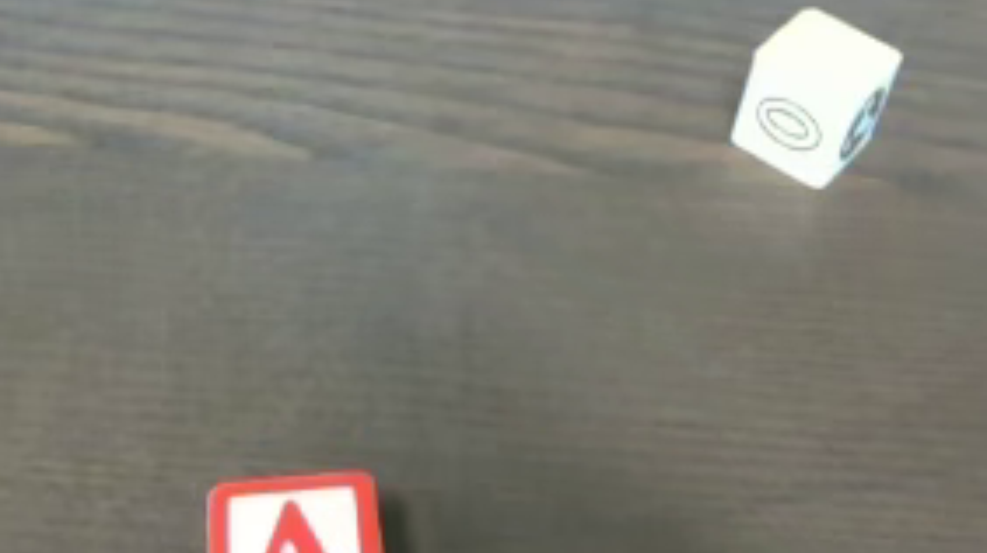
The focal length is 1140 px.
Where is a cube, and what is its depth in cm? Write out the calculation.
Location: (820, 82)
Edges: (777, 166), (847, 26)
Apparent size = √((847 - 777)² + (166 - 26)²) = 157 px
True size ≈ 4.1 cm
Distance = focal length × true size / apparent size = 1140 × 4.1 / 157 = 29.8 cm
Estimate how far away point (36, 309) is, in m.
0.26
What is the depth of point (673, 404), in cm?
26.2
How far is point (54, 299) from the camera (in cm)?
26.6
